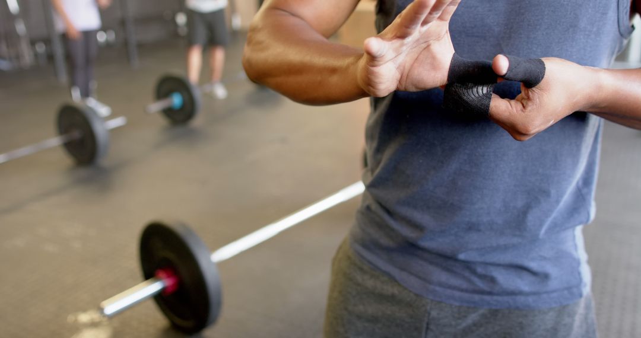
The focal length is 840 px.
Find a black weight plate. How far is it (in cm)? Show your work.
Location: (189, 271)
Opposite edges: (159, 222), (205, 327)
Span in pixels = √((205 - 159)² + (327 - 222)²) = 115 px
Physical span ≈ 42.5 cm
Distance = focal length × physical span / span in pixels = 840 × 42.5 / 115 = 310.4 cm
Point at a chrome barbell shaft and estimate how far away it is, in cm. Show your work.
Location: (232, 248)
Opposite edges: (102, 312), (363, 185)
Span in pixels = √((363 - 102)² + (312 - 185)²) = 290 px
Physical span ≈ 115.8 cm
Distance = focal length × physical span / span in pixels = 840 × 115.8 / 290 = 335.4 cm
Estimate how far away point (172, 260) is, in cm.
312.5
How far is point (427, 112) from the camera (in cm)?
165.3
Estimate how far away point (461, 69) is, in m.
1.420
